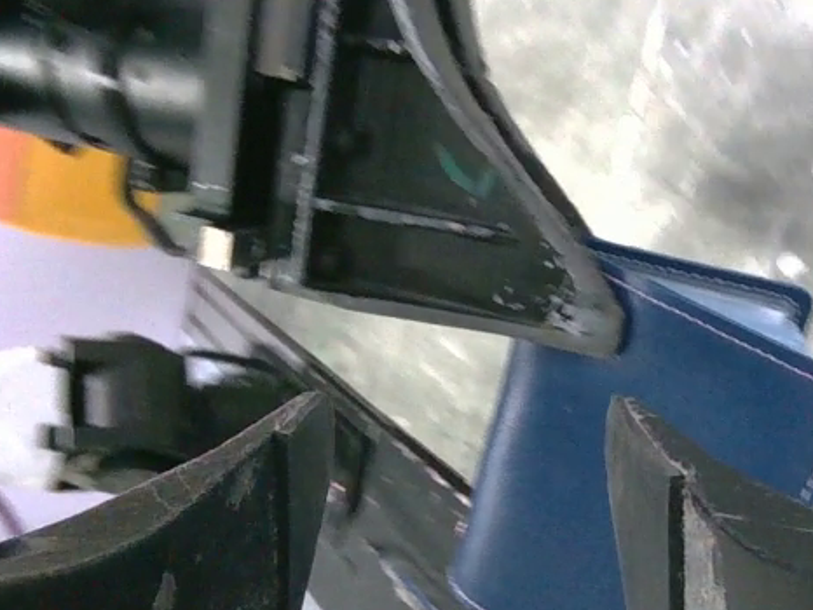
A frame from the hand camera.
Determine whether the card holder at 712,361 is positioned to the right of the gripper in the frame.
yes
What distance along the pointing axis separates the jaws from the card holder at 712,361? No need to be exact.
Still 1 in.
